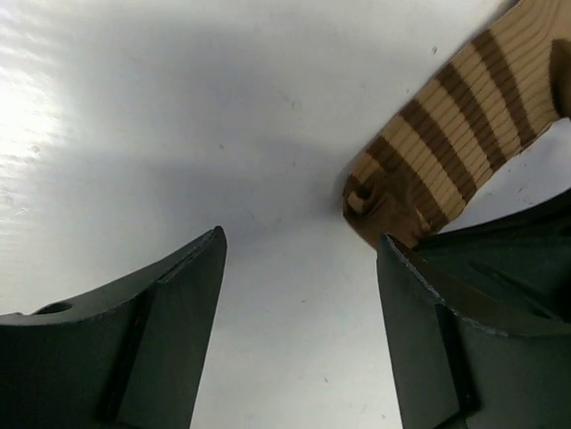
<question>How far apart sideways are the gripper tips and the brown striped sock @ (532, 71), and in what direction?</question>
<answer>right 4.9in</answer>
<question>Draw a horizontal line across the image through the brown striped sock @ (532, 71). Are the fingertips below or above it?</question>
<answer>below</answer>
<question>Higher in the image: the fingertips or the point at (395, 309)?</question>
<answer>the fingertips</answer>
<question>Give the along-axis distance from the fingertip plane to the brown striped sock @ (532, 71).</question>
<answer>4.1in</answer>
